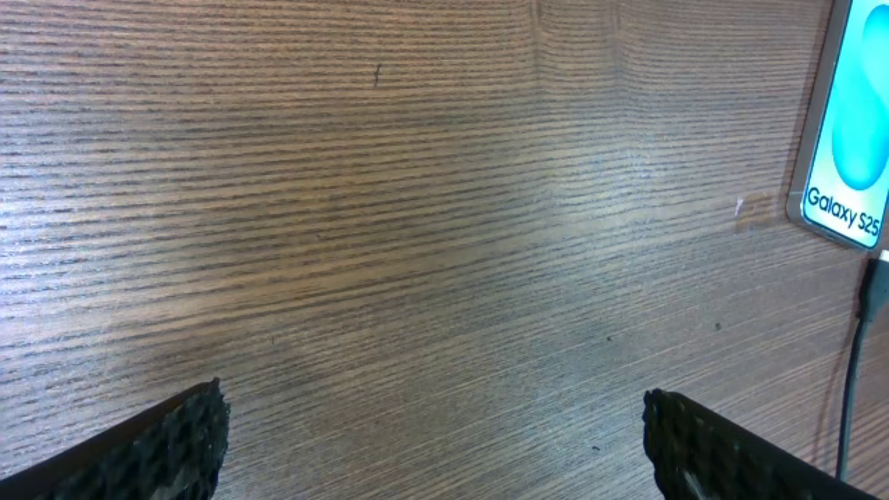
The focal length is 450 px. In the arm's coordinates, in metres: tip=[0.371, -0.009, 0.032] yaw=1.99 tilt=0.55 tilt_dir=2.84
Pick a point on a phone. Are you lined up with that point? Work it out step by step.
Phone: pixel (838, 199)
Going straight down, the gripper lands at: (383, 352)
Error right in the picture ≈ 0.229 m
Error up in the picture ≈ 0.055 m
Picture right, in the arm's axes = (cos(yaw), sin(yaw)) = (cos(1.99), sin(1.99)) = (-0.407, 0.913)
Picture up, in the arm's axes = (-sin(yaw), cos(yaw)) = (-0.913, -0.407)
Move = error right * picture right + error up * picture up = 0.229 * (-0.407, 0.913) + 0.055 * (-0.913, -0.407) = (-0.143, 0.187) m
Target = tip + move = (0.371, -0.009) + (-0.143, 0.187) = (0.228, 0.178) m
Length of the move = sqrt((-0.143)^2 + 0.187^2) = 0.235 m
Lined up (within 0.02 m)? 0.235 >= 0.02, so no
